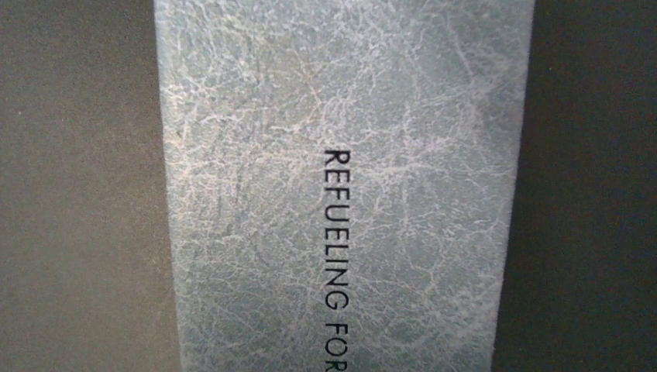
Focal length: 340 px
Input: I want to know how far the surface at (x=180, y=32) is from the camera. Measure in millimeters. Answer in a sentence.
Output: Measured from the camera, the surface at (x=180, y=32) is 66 mm away.
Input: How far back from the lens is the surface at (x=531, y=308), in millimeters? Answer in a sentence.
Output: Relative to the camera, the surface at (x=531, y=308) sits at a depth of 108 mm.
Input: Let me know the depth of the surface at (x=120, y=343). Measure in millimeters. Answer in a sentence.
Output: The surface at (x=120, y=343) is at a depth of 121 mm.
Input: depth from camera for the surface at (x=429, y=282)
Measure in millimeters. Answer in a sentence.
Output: The surface at (x=429, y=282) sits 73 mm from the camera.
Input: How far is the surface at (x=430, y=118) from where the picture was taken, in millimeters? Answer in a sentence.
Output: The distance between the lens and the surface at (x=430, y=118) is 69 mm.
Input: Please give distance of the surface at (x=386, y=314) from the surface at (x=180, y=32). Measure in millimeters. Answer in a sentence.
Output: The distance separating the surface at (x=386, y=314) and the surface at (x=180, y=32) is roughly 73 mm.
